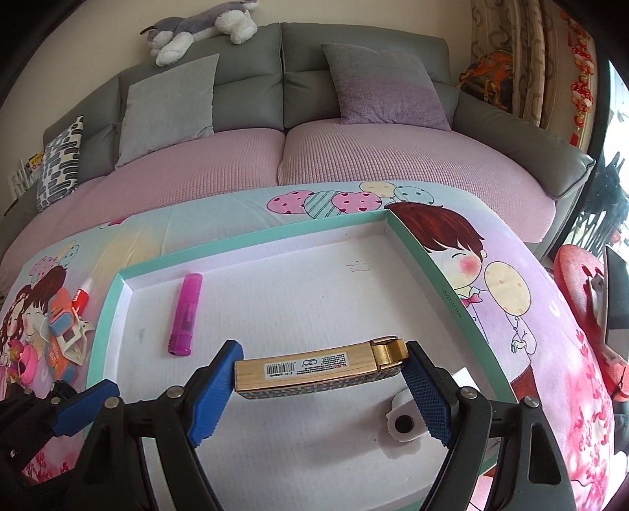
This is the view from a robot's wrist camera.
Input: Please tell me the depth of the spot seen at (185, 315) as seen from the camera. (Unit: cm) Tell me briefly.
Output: The camera is 17.5 centimeters from the spot seen at (185, 315).
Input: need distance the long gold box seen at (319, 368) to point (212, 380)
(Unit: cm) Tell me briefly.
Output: 4.6 centimeters or so.
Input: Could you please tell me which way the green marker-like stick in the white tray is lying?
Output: The marker-like stick in the tray is actually bright pink, and it lies nearly upright in the view, near the tray's left side.
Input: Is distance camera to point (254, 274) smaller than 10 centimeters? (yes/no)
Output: no
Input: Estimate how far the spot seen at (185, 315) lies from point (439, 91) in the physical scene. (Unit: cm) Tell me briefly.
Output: That's roughly 115.3 centimeters.
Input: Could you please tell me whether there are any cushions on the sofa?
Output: Yes, there are several cushions resting on the sofa.
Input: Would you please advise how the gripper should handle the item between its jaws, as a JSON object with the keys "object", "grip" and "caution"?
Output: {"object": "long gold box with a barcode label", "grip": "hold it gently with the blue pads on both ends and keep it level", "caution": "avoid squeezing hard, as the box could be crushed or slip out"}
